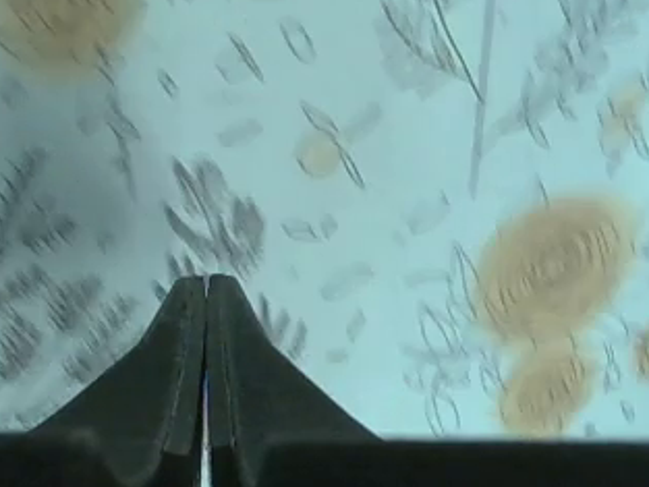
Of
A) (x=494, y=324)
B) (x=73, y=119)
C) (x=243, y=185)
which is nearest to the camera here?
(x=73, y=119)

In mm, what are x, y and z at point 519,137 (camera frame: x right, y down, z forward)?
(44, -25, 193)

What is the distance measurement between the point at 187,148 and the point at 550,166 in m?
0.089

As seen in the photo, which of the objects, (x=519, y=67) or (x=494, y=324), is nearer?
(x=519, y=67)

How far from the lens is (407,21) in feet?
0.552

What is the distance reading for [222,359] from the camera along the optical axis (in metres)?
0.101

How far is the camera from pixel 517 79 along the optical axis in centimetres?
18.5

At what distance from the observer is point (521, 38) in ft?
0.591

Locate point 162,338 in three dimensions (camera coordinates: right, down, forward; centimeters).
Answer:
(-2.1, 1.3, 10.7)

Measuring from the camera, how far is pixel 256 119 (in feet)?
0.544

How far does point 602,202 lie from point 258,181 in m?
0.091

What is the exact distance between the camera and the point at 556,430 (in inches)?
9.85

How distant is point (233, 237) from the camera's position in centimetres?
17.8

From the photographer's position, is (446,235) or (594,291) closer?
(446,235)

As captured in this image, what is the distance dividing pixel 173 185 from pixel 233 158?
0.014 meters

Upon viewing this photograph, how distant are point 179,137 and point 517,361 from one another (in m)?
0.118

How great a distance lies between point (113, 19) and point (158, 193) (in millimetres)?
38

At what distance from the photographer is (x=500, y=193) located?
0.653ft

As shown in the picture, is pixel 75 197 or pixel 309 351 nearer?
pixel 75 197

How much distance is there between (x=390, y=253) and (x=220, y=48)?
2.63 inches

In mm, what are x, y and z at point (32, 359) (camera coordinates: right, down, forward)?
(-64, 26, 174)

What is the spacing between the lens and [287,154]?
0.567 feet

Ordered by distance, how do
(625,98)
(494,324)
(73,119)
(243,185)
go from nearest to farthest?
(73,119) → (243,185) → (625,98) → (494,324)
